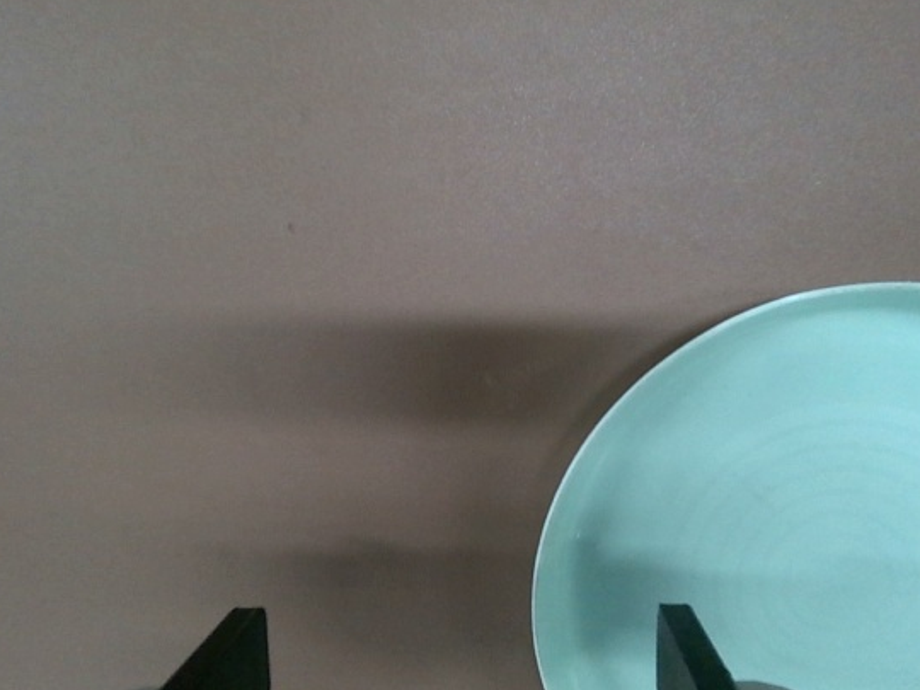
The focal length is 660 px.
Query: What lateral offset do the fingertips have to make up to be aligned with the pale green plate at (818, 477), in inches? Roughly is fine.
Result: 4 inches to the right
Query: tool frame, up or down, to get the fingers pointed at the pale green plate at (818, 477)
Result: up
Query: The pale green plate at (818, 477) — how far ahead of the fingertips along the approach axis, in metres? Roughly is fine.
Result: 0.03 metres
